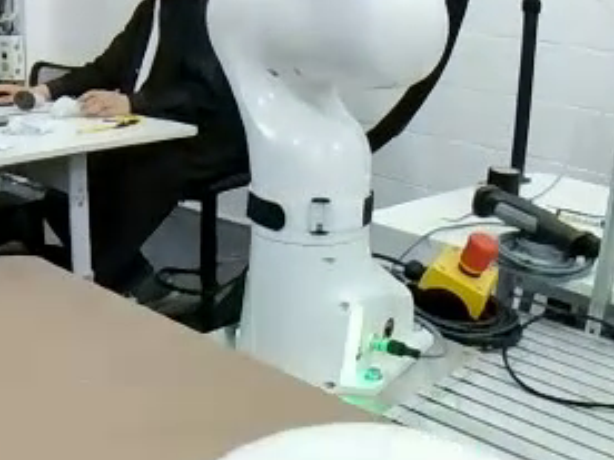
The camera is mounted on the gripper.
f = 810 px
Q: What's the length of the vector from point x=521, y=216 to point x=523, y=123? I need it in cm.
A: I get 49.5 cm.
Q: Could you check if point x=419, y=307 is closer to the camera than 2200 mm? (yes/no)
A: yes
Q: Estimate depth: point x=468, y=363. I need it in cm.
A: About 84.1 cm from the camera.
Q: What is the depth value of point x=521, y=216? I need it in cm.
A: Estimated at 106.1 cm.
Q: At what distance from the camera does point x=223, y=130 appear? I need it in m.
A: Depth: 2.303 m.
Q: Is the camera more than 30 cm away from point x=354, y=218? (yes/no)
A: yes
